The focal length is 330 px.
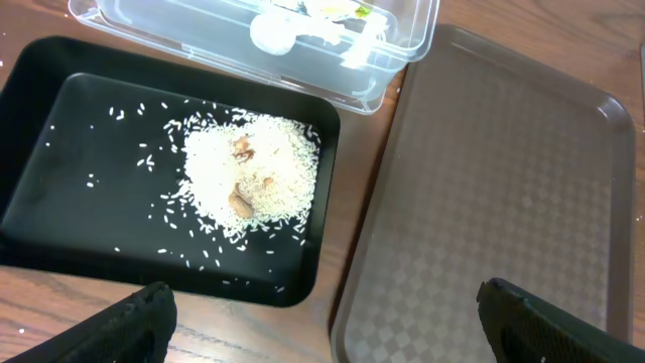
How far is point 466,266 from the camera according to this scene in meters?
0.333

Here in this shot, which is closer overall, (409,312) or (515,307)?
(515,307)

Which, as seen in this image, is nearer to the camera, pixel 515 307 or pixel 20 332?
pixel 515 307

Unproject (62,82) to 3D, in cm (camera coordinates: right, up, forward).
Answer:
(-24.6, 9.4, 30.4)

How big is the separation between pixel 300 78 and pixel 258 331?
247 millimetres

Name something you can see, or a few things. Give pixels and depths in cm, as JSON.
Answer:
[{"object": "black tray", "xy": [71, 202], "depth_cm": 28.0}, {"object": "rice", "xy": [252, 171], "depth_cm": 31.0}]

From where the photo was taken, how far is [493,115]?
38.8 cm

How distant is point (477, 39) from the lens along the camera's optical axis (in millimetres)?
403

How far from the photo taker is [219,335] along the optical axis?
11.01 inches

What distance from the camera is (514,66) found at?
411mm

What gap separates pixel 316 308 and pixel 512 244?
220mm

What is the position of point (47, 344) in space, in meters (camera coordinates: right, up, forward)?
(-0.054, -0.032, 0.063)

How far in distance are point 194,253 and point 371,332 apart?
0.176 m

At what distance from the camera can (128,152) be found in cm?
29.9

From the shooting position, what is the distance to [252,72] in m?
0.341

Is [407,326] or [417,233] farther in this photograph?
[417,233]

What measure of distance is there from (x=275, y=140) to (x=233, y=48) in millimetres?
100

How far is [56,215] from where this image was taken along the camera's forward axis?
0.276 meters
